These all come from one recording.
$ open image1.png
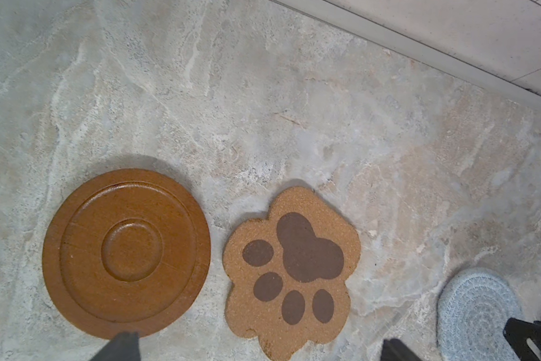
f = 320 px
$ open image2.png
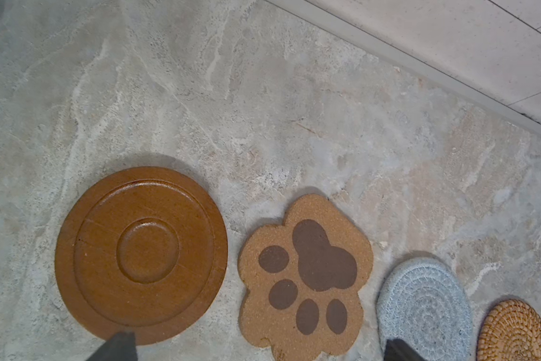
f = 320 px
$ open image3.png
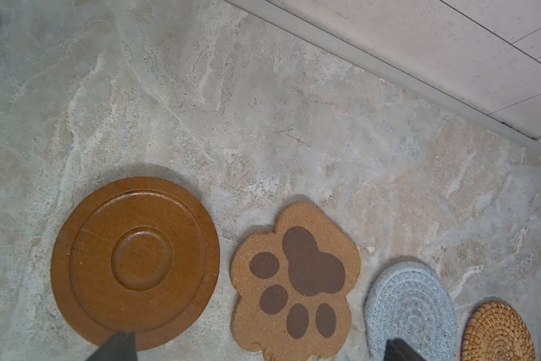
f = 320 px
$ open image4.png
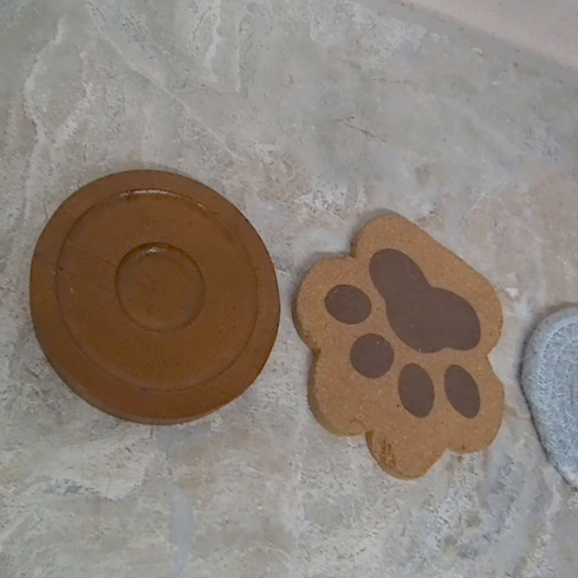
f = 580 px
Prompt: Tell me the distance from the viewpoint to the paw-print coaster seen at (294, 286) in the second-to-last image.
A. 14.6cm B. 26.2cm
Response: B

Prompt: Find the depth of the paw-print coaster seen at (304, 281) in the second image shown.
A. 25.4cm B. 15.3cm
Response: A

